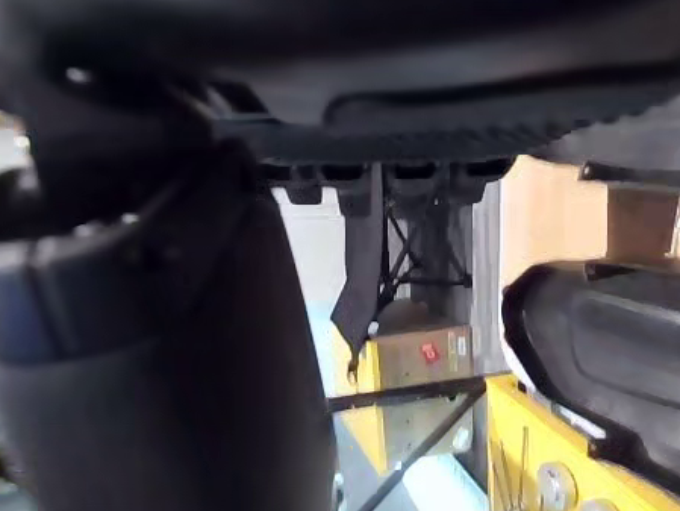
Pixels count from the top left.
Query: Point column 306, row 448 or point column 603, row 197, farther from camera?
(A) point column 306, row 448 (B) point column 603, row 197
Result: B
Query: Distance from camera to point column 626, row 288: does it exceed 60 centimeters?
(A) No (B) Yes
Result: A
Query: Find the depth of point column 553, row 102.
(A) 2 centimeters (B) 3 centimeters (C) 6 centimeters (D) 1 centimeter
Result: C
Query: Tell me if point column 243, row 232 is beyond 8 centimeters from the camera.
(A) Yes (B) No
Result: B
